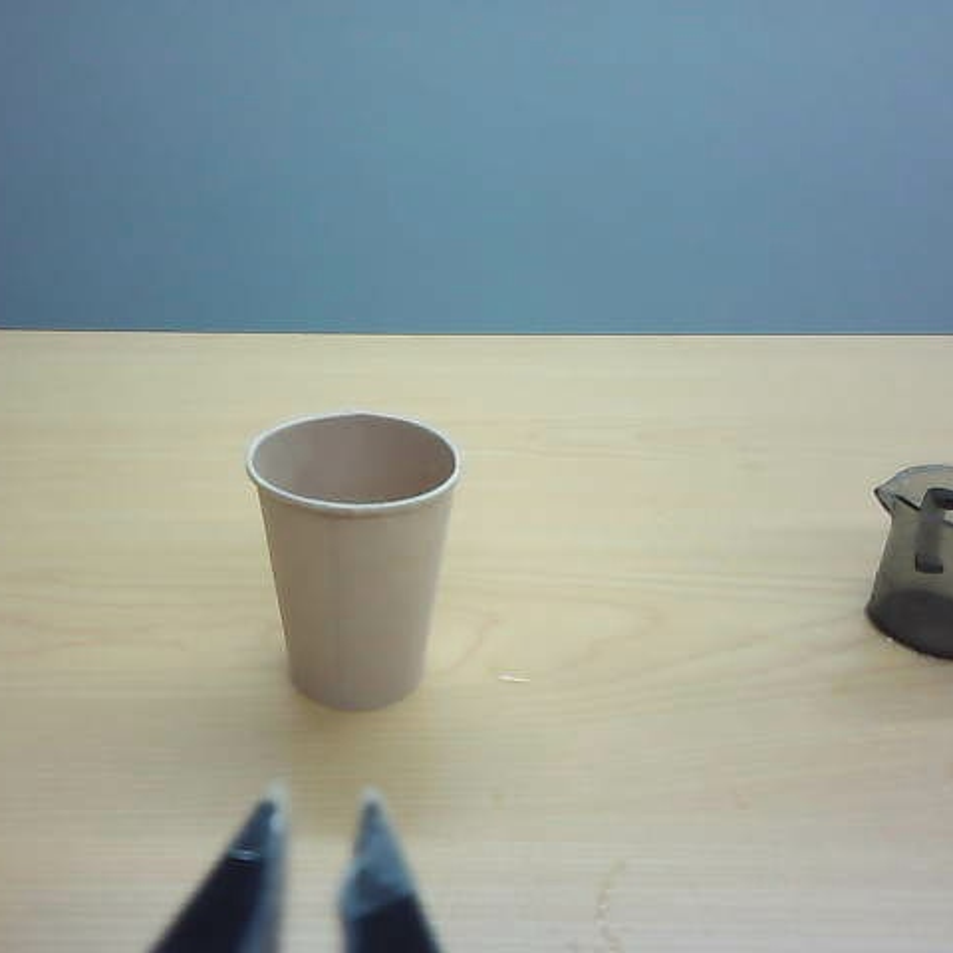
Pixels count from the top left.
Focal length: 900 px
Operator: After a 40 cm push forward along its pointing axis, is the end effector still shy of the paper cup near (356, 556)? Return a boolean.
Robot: false
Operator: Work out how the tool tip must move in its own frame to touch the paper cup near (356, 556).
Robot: 0.8 cm to the left, 8.6 cm down, 18.1 cm forward
